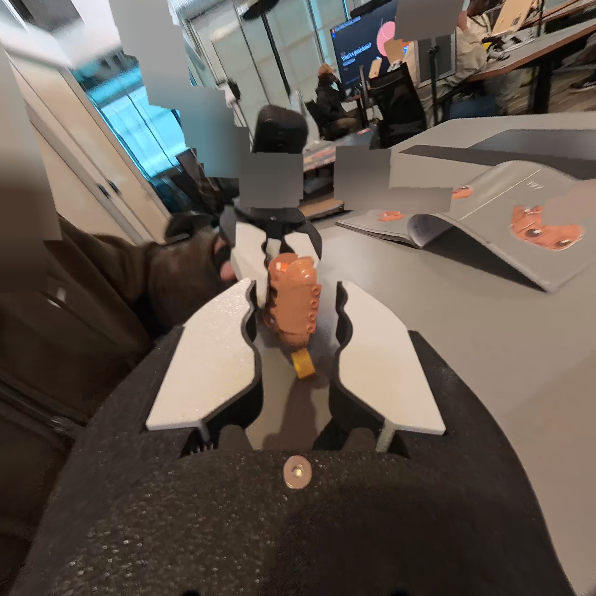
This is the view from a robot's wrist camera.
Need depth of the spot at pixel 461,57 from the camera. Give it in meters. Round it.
It's 1.71 m away.
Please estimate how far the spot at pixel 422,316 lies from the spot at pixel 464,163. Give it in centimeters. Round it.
Roughly 39 cm in a straight line.
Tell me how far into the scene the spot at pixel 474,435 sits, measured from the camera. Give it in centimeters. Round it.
Looks like 6 cm.
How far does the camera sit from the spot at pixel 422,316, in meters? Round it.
It's roughly 0.23 m from the lens.
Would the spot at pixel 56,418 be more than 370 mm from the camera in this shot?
no
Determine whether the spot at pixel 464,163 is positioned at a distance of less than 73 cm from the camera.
yes
